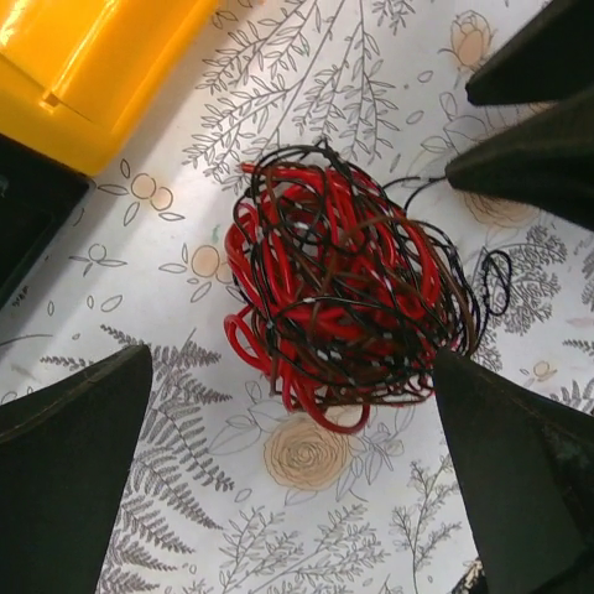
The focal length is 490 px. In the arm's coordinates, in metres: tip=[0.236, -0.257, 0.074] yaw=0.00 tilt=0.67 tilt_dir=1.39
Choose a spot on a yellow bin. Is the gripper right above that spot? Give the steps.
Yellow bin: pixel (61, 74)
Where the gripper would land: (291, 356)
Error right in the image ≈ -0.063 m
Error up in the image ≈ 0.081 m
Image right, in the arm's axes = (cos(yaw), sin(yaw)) = (cos(0.00), sin(0.00)) = (1.000, 0.000)
Image up, in the arm's axes = (-sin(yaw), cos(yaw)) = (0.000, 1.000)
Move = error right × image right + error up × image up = -0.063 × (1.000, 0.000) + 0.081 × (0.000, 1.000) = (-0.063, 0.081) m
New position = tip + move = (0.236, -0.257) + (-0.063, 0.081) = (0.173, -0.176) m
Distance to move = √((-0.063)² + 0.081²) = 0.103 m
Lined up (within 0.02 m)? 0.103 ≥ 0.02, so no
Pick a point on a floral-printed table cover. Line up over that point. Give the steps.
Floral-printed table cover: pixel (248, 500)
Where the gripper would land: (291, 356)
Error right in the image ≈ -0.013 m
Error up in the image ≈ -0.089 m
Image right, in the arm's axes = (cos(yaw), sin(yaw)) = (cos(0.00), sin(0.00)) = (1.000, 0.000)
Image up, in the arm's axes = (-sin(yaw), cos(yaw)) = (0.000, 1.000)
Move = error right × image right + error up × image up = -0.013 × (1.000, 0.000) + (-0.089) × (0.000, 1.000) = (-0.013, -0.089) m
New position = tip + move = (0.236, -0.257) + (-0.013, -0.089) = (0.223, -0.346) m
Distance to move = √((-0.013)² + (-0.089)²) = 0.090 m
Lined up before the move (within 0.02 m)? 0.090 ≥ 0.02, so no
